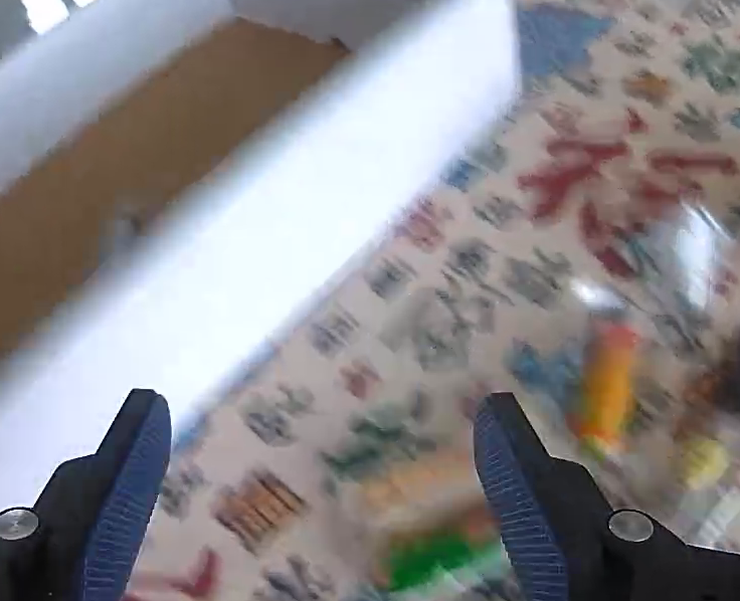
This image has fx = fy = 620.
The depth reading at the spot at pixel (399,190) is 0.339m.
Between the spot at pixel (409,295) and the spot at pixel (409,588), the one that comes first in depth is the spot at pixel (409,588).
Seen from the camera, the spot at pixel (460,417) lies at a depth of 0.284m.
